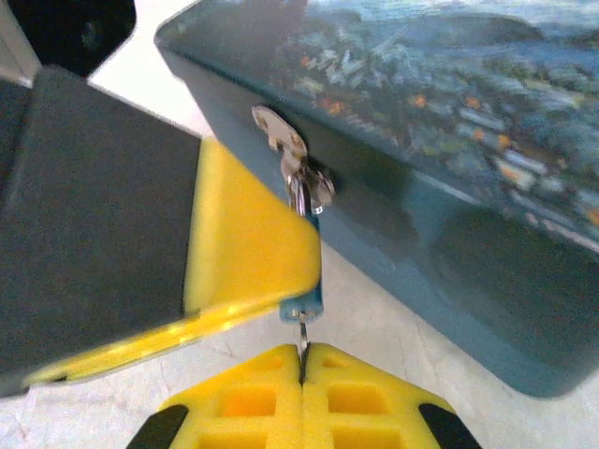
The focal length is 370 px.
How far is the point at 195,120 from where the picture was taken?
28.2 cm

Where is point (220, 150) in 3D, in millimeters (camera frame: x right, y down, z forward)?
(-15, -15, 73)

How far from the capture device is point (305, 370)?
0.075 meters

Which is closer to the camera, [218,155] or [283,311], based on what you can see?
[218,155]

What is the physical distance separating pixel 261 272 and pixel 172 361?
14.5 centimetres

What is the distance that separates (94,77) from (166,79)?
0.139 metres

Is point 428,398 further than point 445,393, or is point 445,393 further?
point 445,393

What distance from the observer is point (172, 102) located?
310mm

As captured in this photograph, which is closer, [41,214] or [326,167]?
[41,214]

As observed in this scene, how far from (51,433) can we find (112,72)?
13.62 inches

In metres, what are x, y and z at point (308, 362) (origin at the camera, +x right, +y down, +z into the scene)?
(0.003, 0.029, 0.079)

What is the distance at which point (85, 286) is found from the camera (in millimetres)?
55

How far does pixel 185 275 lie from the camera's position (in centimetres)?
6.3

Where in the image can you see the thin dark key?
(302, 333)

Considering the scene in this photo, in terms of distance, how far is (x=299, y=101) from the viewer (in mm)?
95

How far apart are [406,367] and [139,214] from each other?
122 mm

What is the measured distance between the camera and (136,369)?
202 mm

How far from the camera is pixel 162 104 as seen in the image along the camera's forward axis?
0.316 m
